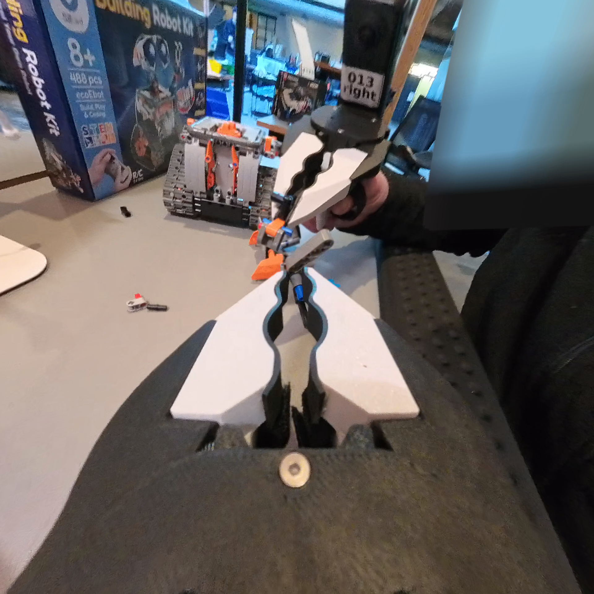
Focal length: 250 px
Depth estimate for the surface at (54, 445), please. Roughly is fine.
approximately 6in
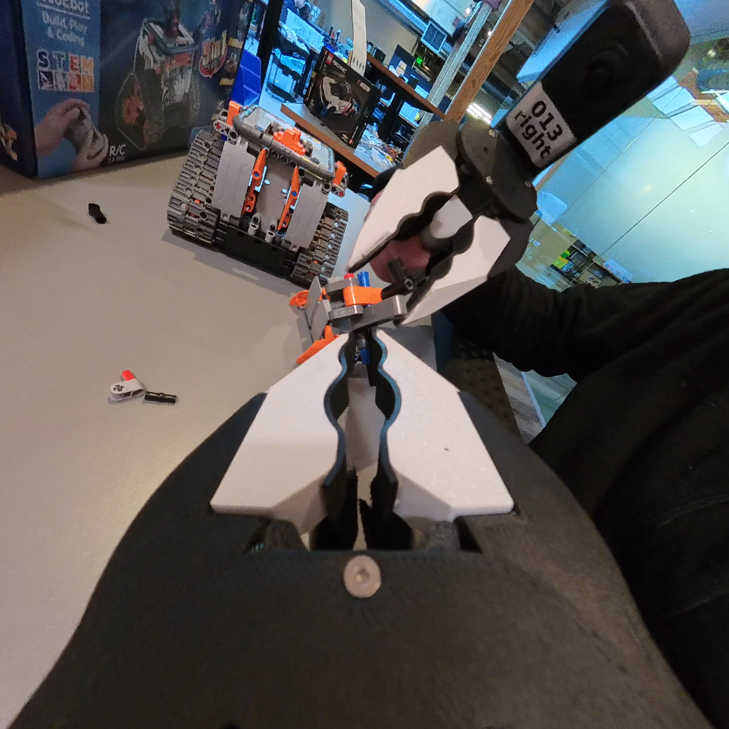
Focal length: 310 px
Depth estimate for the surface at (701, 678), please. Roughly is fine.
approximately 7in
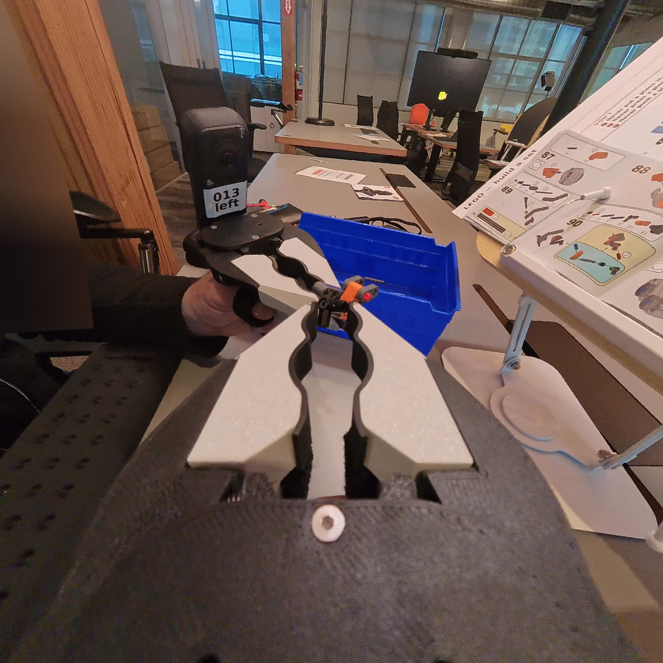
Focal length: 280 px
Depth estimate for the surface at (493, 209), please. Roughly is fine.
approximately 13in
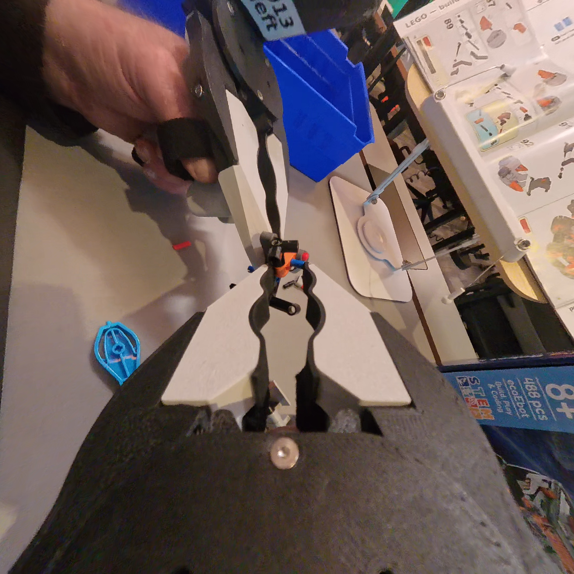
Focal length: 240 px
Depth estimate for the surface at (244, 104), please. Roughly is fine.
approximately 6in
